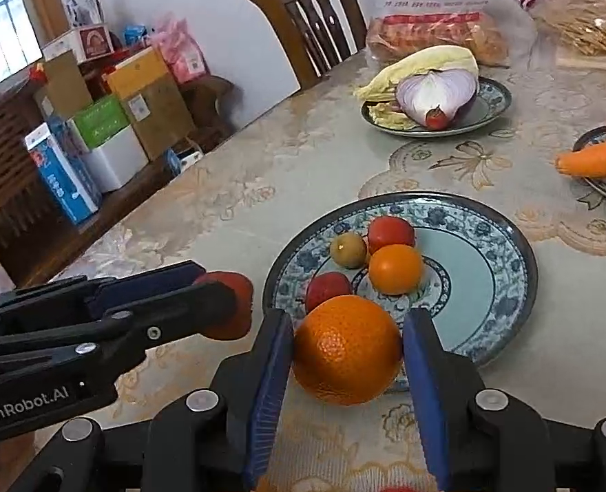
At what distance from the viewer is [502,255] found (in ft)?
0.84

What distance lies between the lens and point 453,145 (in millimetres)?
398

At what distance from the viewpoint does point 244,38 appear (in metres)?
1.56

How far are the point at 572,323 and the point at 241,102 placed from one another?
1.80 m

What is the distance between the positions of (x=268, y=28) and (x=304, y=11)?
0.68m

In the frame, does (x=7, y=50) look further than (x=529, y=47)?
Yes

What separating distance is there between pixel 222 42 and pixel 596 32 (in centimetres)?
151.0

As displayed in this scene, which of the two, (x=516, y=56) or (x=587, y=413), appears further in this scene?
(x=516, y=56)

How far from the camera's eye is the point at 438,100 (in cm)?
38.8

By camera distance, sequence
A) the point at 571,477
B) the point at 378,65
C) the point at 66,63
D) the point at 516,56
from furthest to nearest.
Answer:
1. the point at 66,63
2. the point at 378,65
3. the point at 516,56
4. the point at 571,477

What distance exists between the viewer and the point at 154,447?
68mm

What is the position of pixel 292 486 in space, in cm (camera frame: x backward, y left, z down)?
(-19.2, 0.8, 12.3)

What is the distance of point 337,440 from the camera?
8.13 inches

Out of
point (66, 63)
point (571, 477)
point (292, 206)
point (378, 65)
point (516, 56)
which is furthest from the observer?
point (66, 63)

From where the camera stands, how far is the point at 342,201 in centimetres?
37.3

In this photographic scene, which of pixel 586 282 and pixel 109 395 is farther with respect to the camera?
pixel 586 282

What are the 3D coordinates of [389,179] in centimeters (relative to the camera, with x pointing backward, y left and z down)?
(-37.9, -7.9, -6.0)

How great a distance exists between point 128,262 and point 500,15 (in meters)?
0.59

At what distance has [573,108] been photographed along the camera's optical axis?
1.302ft

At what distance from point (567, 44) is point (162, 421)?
2.301ft

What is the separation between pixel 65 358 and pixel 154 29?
6.580 ft

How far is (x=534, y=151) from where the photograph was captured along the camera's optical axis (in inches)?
13.87

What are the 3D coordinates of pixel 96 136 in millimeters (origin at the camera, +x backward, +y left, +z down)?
(-1517, 837, -417)
